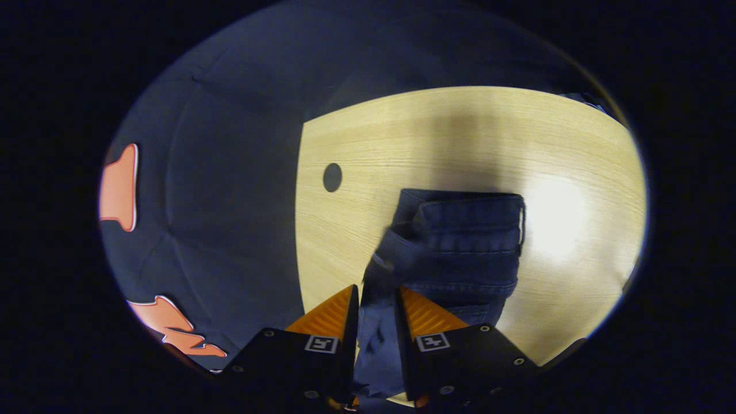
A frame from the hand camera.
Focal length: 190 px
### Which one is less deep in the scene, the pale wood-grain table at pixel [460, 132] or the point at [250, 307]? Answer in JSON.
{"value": "pale wood-grain table at pixel [460, 132]"}

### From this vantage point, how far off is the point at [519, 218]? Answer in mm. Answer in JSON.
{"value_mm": 140}

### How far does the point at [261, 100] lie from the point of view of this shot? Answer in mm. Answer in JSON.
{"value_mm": 256}

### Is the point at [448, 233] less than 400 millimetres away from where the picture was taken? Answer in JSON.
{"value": true}

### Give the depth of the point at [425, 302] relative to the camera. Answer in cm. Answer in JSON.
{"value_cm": 10.6}

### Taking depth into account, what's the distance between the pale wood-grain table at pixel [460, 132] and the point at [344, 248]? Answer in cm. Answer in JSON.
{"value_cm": 27.9}

